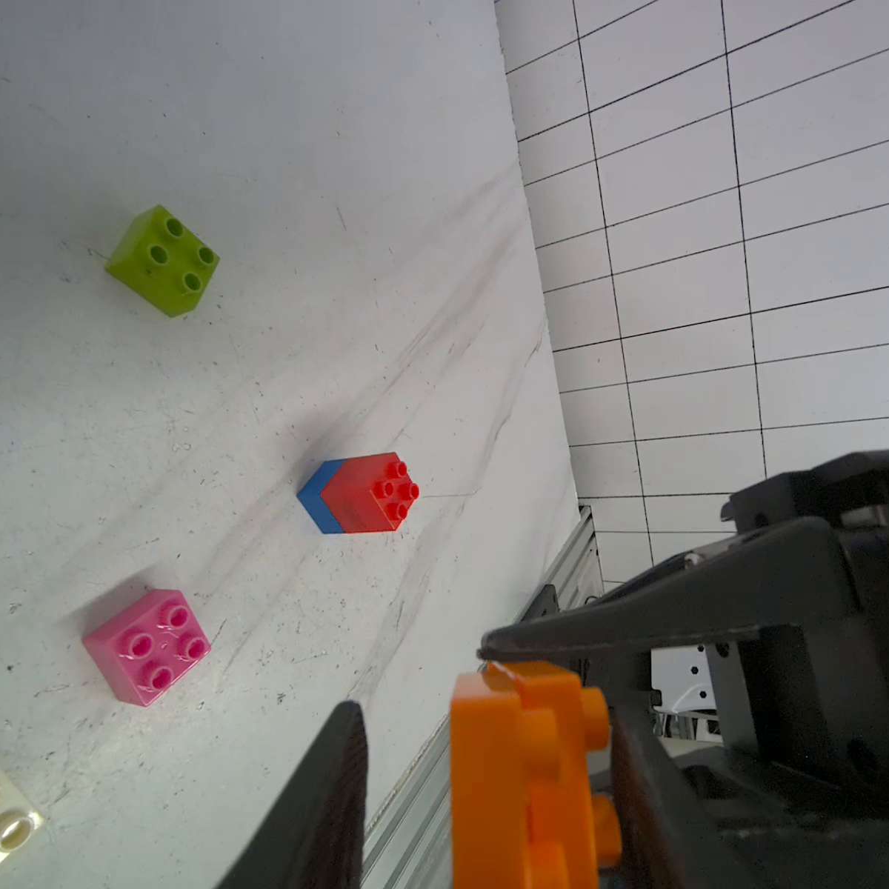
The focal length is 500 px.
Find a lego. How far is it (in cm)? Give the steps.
Location: (163, 261)
Endpoints: (141, 295), (188, 230)
Size in pixels = sqrt((188 - 141)^2 + (295 - 230)^2) = 80 px
Physical size ≈ 3.5 cm
Depth = focal length * physical size / size in pixels = 500 * 3.5 / 80 = 21.9 cm
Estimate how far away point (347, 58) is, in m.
0.37
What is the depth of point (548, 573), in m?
0.64
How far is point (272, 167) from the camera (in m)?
0.30
